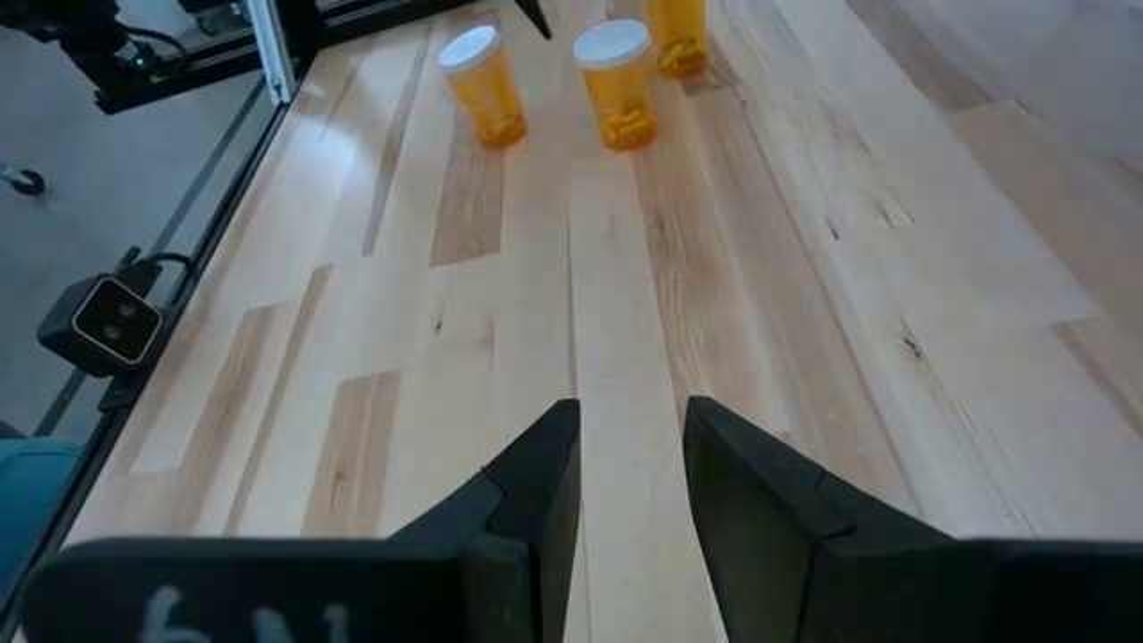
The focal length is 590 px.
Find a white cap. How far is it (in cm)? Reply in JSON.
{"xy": [613, 43], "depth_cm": 33.7}
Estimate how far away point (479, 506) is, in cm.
6.6
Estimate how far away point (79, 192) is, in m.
2.73
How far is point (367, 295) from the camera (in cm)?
35.8
